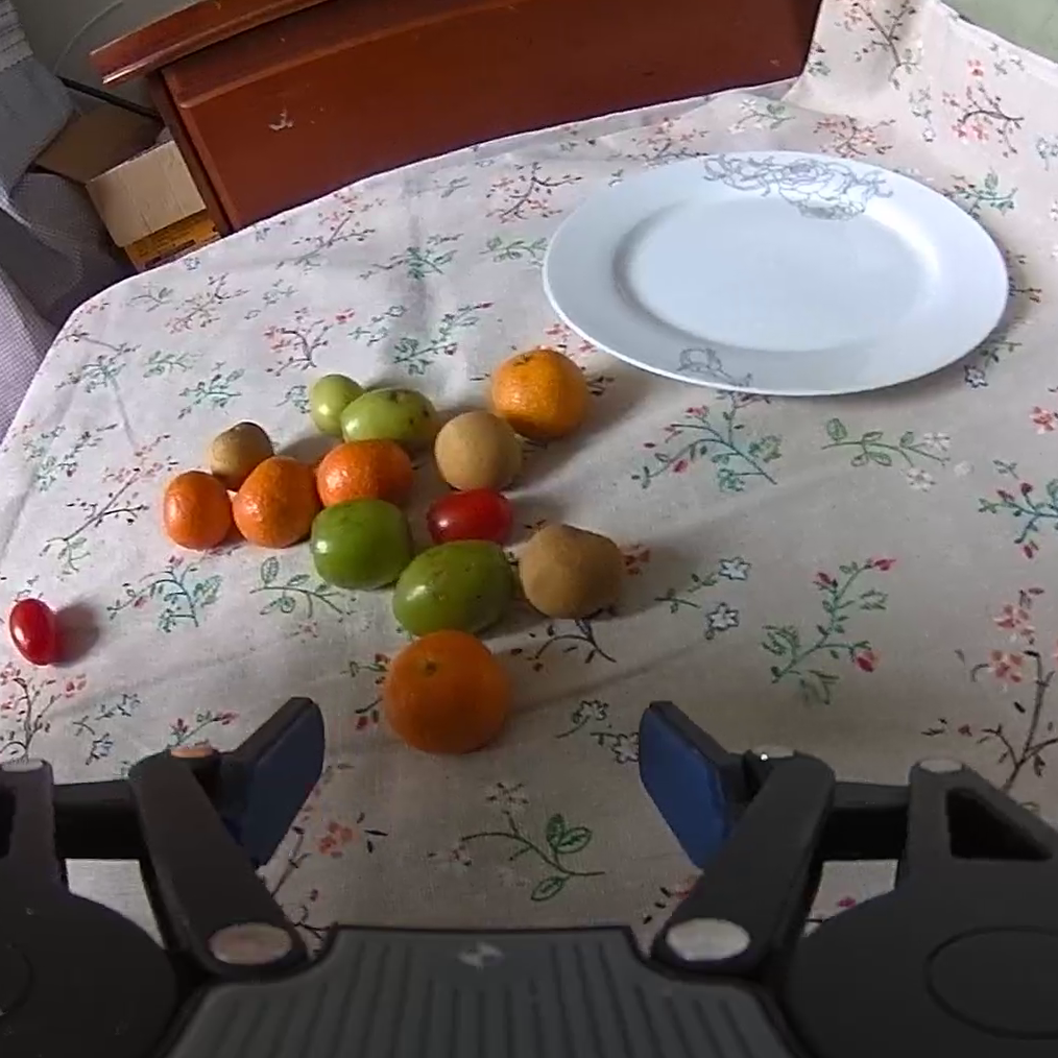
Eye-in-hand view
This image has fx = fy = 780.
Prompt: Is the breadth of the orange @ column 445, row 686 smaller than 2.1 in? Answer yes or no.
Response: yes

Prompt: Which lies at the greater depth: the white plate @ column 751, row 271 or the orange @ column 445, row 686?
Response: the white plate

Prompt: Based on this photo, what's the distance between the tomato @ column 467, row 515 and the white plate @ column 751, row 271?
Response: roughly 0.175 m

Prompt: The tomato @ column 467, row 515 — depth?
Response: roughly 0.242 m

